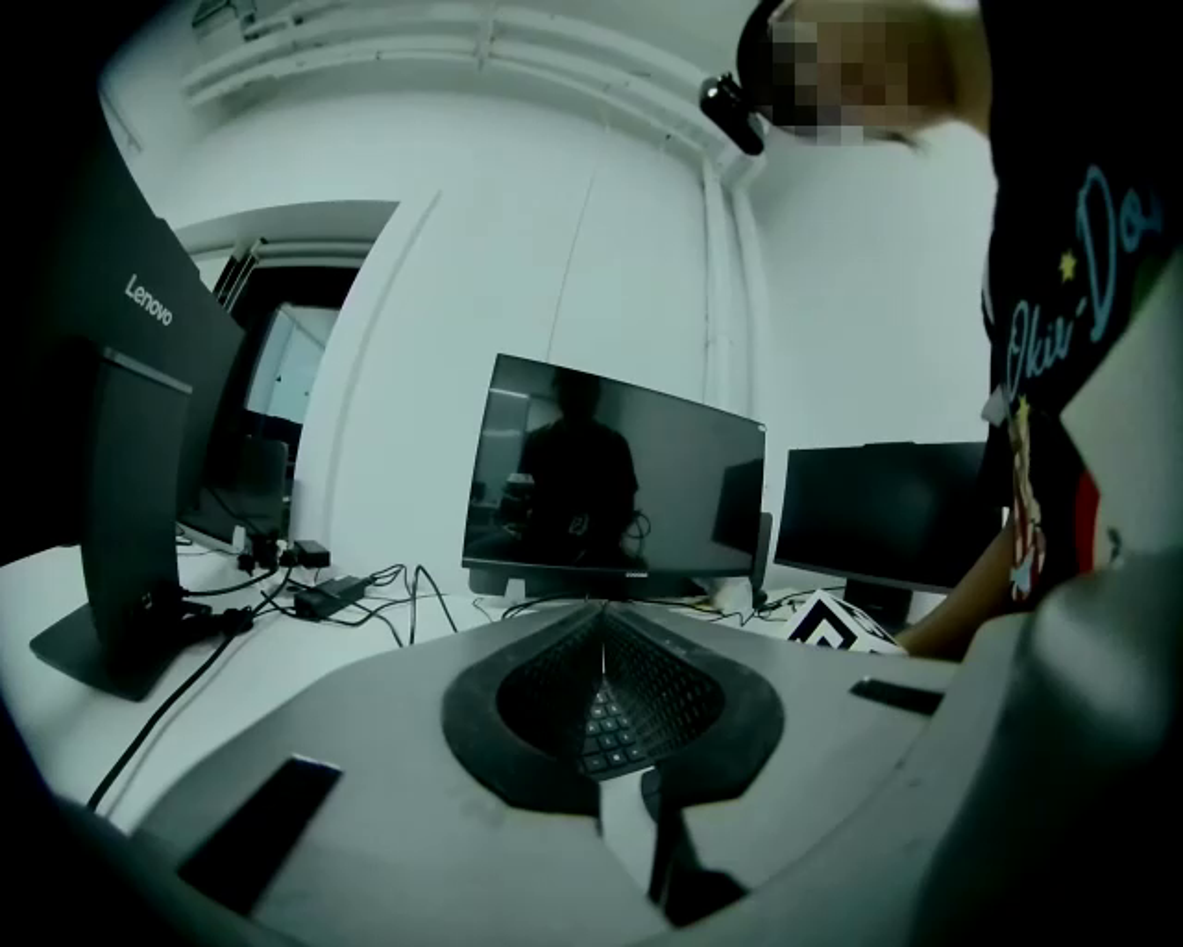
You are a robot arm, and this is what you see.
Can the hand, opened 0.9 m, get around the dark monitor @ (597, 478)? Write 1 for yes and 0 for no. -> 1
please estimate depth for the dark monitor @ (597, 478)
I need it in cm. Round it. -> about 49 cm
